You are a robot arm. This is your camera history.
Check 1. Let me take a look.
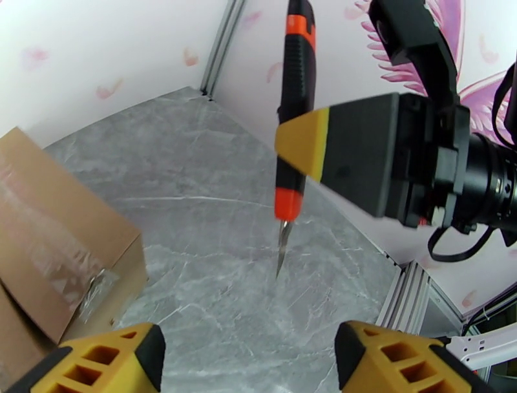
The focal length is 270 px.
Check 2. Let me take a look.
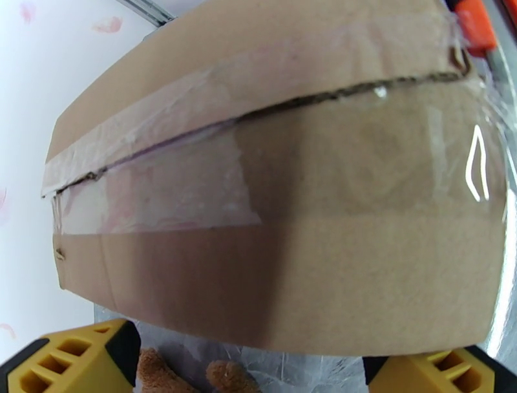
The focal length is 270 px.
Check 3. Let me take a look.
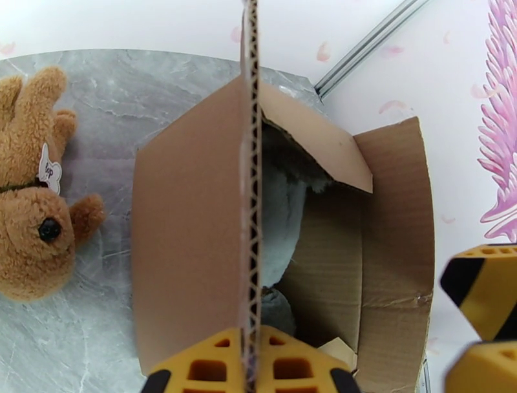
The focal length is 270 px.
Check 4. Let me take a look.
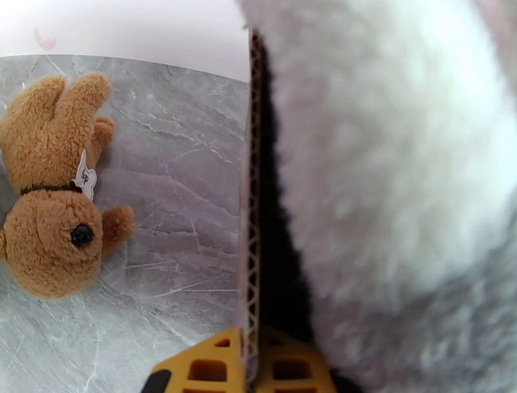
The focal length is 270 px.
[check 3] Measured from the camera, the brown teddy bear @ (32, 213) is 6 in away.
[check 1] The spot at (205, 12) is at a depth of 20 in.
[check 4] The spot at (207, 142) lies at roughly 17 in from the camera.
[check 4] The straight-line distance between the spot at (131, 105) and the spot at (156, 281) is 11 in.
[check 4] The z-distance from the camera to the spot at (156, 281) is 12 in.
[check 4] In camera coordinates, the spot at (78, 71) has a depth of 14 in.
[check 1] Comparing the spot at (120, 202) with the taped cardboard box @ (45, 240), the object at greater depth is the spot at (120, 202).
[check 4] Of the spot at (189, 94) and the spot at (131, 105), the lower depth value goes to the spot at (131, 105).
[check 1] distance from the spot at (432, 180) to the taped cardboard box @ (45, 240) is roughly 11 in
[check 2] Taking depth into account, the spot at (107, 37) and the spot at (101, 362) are 22 in apart.
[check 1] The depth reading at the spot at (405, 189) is 5 in.
